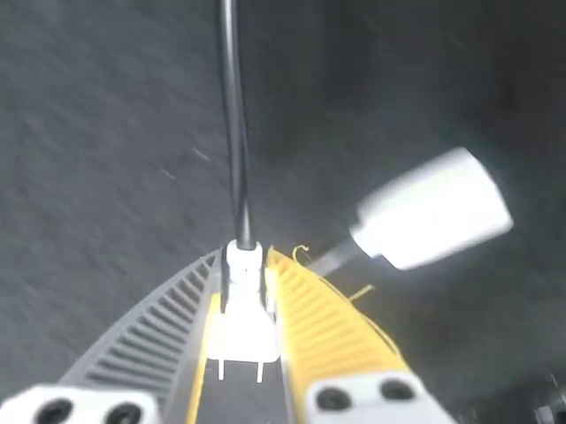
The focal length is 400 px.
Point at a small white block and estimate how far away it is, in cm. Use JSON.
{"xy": [433, 222], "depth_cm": 15.5}
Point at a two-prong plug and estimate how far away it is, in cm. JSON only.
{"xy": [244, 318], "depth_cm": 12.7}
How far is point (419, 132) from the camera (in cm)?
14.9
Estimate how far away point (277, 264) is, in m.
0.124
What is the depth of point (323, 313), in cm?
10.2
